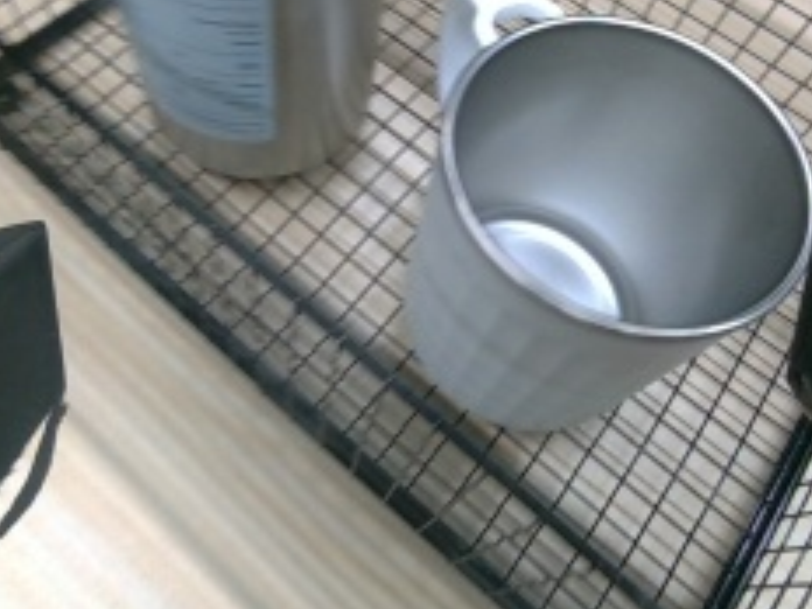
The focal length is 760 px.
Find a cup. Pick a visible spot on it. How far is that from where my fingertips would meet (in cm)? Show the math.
Where the fingertips would meet: pixel (416, 240), depth ~ 11.2 cm
Cup: pixel (617, 225), depth ~ 25.9 cm
Ahead = object depth - fingertip depth = 25.9 - 11.2 = 14.7 cm
Right of the fingertips ~ 8.0 cm
Down from the fingertips ~ 0.4 cm
Straight-line distance = sqrt(ahead**2 + right**2 + down**2) = sqrt(14.7**2 + 8.0**2 + 0.4**2) = 16.7 cm
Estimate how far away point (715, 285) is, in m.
0.218
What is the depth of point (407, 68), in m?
0.327
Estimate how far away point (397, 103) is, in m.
0.317
